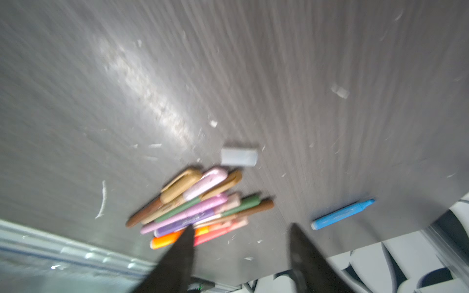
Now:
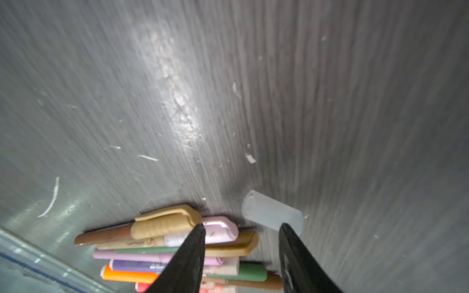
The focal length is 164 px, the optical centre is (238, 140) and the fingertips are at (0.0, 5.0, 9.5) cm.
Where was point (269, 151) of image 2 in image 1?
[221, 115]
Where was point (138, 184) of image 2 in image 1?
[155, 166]
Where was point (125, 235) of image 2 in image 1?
[158, 204]
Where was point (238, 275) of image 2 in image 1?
[240, 205]
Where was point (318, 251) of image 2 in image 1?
[284, 170]
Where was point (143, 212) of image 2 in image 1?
[164, 185]
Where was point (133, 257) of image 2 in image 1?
[168, 221]
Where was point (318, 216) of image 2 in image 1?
[270, 145]
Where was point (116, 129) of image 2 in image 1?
[131, 134]
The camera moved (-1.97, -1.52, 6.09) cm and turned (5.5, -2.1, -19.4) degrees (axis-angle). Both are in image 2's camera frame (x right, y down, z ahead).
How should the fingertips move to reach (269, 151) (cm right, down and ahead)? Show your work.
Same point in image 1: (221, 115)
Lens distortion: small
Without the rotation = (221, 115) rotated by (-5.5, 2.1, 19.4) degrees = (234, 128)
Disparity in x = 234 - 269 = -35 px
Pixels from centre = 234 - 238 = -4 px
Depth = (focal length * move right - pixels from centre * move ahead) / disparity = (164 * (-1.97) - (-4) * 6.09) / (-35) = (-323.08 - (-24.36)) / (-35) = -298.72 / (-35) = 8.5 cm
Right of the camera = (x - centre x) * depth / focal length = (269 - 238) * 8.5 / 164 = 1.6 cm
Down from the camera = (y - centre y) * depth / focal length = (151 - 140) * 8.5 / 164 = 0.6 cm
From the fingertips = (right, down, depth) - fingertips = (1.6, 0.6, 8.5) - (0.0, 5.0, 9.5) = (1.6, -4.4, -1.0) cm
Between the fingers? no
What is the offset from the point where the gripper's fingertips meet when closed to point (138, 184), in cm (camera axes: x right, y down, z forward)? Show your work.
Same point in image 1: (155, 166)
Lens distortion: small
Without the rotation = (155, 166) rotated by (-5.5, 2.1, 19.4) degrees = (155, 153)
Disparity in y = 153 - 184 = -31 px
Pixels from centre = 153 - 140 = 13 px
Depth = (focal length * move down - pixels from centre * move ahead) / disparity = (164 * (-1.52) - 13 * 6.09) / (-31) = (-249.28 - 79.17) / (-31) = -328.45 / (-31) = 10.6 cm
Right of the camera = (x - centre x) * depth / focal length = (138 - 238) * 10.6 / 164 = -6.5 cm
Down from the camera = (y - centre y) * depth / focal length = (184 - 140) * 10.6 / 164 = 2.8 cm
From the fingertips = (right, down, depth) - fingertips = (-6.5, 2.8, 10.6) - (0.0, 5.0, 9.5) = (-6.5, -2.2, 1.1) cm
Between the fingers? no
